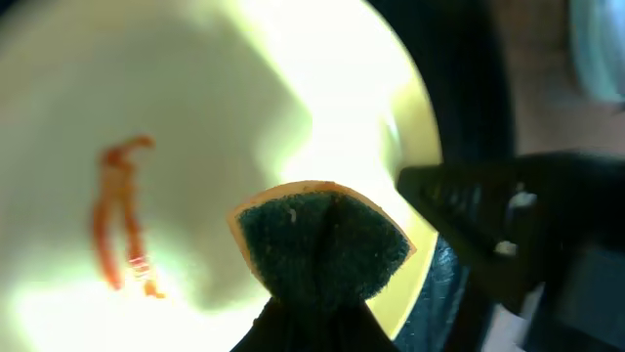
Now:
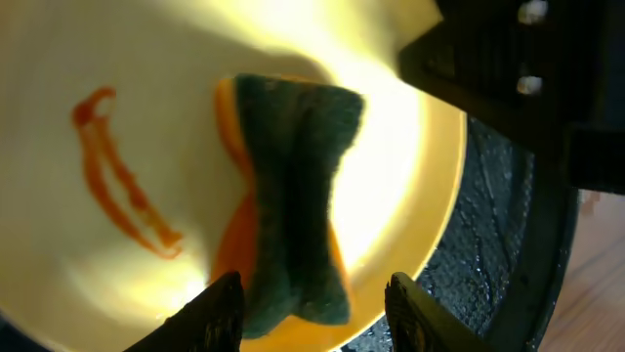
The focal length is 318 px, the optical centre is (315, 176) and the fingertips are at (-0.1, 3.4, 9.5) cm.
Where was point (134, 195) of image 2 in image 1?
[134, 247]
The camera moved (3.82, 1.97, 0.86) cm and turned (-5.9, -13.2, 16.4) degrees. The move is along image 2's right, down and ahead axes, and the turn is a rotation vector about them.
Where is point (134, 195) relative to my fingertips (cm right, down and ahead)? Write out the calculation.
Same point in image 1: (134, 247)
Lens distortion: small
With the camera's turn undone = (134, 247) rotated by (5.9, 13.2, -16.4) degrees = (242, 242)
Shift in x = 242 - 134 = 108 px
Pixels from centre = 242 - 315 = -73 px
Depth = (focal length · move right - pixels from centre · move ahead) / shift = (318 · 3.82 - (-73) · 0.86) / 108 = (1214.76 - (-62.78)) / 108 = 1277.54 / 108 = 11.8 cm
Right of the camera = (x - centre x) · depth / focal length = (134 - 315) · 11.8 / 318 = -6.7 cm
Down from the camera = (y - centre y) · depth / focal length = (195 - 176) · 11.8 / 318 = 0.7 cm
From the fingertips = (right, down, depth) - fingertips = (-6.7, 0.7, 11.8) - (-0.1, 3.4, 9.5) = (-6.6, -2.7, 2.3) cm
Between the fingers? no
